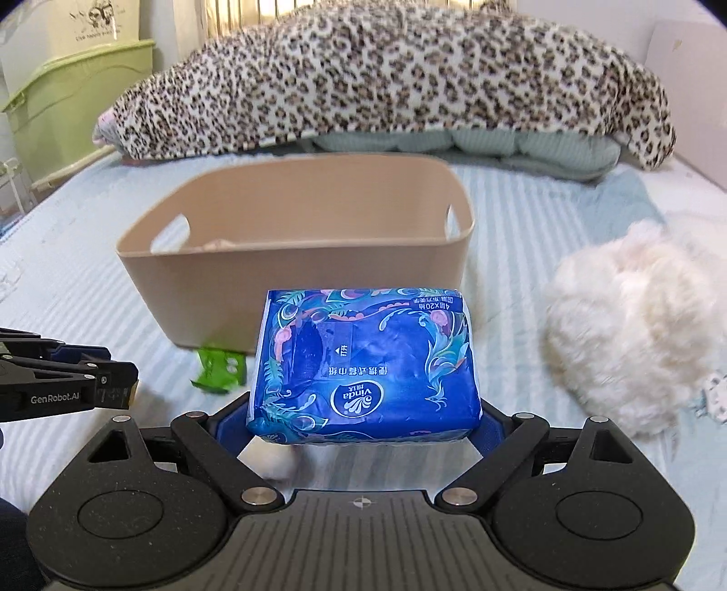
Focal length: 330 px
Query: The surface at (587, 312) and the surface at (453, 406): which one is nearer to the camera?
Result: the surface at (453, 406)
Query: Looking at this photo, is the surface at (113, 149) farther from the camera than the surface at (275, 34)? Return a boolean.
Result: true
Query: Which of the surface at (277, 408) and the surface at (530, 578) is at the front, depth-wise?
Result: the surface at (530, 578)
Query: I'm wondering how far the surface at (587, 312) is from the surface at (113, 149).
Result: 1546 millimeters
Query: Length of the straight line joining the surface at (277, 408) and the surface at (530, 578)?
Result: 93 millimeters
